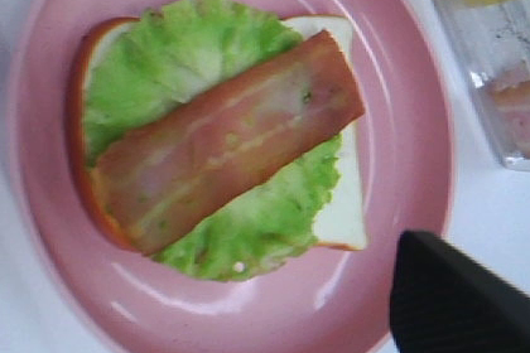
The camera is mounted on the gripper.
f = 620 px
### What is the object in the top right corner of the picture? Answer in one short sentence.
It looks like a clear plastic container, only partly in view.

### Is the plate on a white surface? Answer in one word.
Yes

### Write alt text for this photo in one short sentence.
An open sandwich of bread, lettuce and bacon sits on a pink plate, with a dark gripper part at the lower right.

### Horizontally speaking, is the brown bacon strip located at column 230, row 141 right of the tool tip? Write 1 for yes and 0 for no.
1

